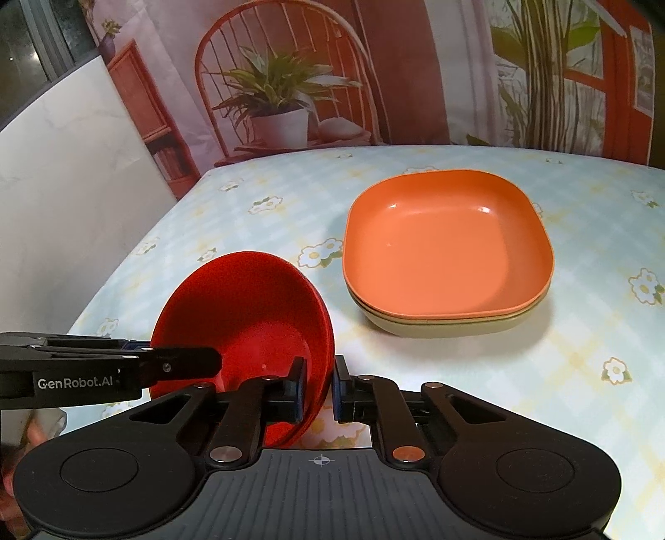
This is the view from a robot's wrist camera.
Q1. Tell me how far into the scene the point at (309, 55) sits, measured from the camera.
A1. 0.425 metres

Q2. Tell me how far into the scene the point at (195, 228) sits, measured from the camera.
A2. 0.406 metres

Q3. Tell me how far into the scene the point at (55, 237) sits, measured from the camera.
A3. 0.741 metres

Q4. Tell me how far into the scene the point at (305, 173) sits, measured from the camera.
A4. 0.422 metres

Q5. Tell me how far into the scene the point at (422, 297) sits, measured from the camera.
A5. 0.203 metres

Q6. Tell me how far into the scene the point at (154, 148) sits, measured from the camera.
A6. 0.748 metres

